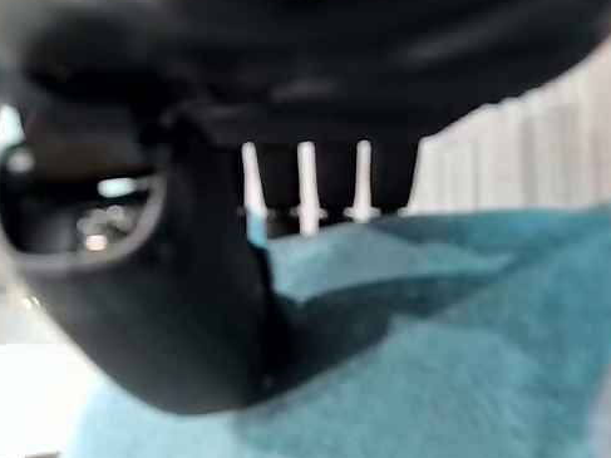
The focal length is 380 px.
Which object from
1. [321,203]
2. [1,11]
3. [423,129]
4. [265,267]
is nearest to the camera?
[1,11]

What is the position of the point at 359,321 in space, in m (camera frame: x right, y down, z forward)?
(0.013, 0.022, 0.092)

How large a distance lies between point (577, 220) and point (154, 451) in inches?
4.11

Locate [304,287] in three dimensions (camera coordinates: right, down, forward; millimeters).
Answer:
(0, 15, 100)

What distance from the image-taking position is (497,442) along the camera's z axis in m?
0.072

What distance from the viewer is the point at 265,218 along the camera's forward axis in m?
0.137

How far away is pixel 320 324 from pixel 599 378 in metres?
0.058

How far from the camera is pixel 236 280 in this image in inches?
2.90

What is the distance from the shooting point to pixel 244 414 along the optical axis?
87 millimetres

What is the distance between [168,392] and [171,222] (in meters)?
0.040

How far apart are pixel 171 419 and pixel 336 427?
4.1cm

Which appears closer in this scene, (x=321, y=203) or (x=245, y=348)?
(x=245, y=348)

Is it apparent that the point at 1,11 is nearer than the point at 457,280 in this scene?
Yes

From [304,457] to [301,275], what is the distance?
41mm

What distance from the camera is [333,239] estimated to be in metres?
0.106

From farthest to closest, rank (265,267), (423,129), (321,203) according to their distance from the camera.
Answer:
(321,203) > (265,267) > (423,129)

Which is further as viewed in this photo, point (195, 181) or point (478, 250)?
point (478, 250)

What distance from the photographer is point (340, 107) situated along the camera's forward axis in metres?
0.061

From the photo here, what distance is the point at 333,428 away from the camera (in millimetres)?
80

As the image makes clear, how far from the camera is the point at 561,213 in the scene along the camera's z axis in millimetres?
77

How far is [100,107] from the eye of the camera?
53 mm

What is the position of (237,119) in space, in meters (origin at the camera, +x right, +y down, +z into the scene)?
(-0.011, -0.018, 0.062)

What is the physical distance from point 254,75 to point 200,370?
57 mm
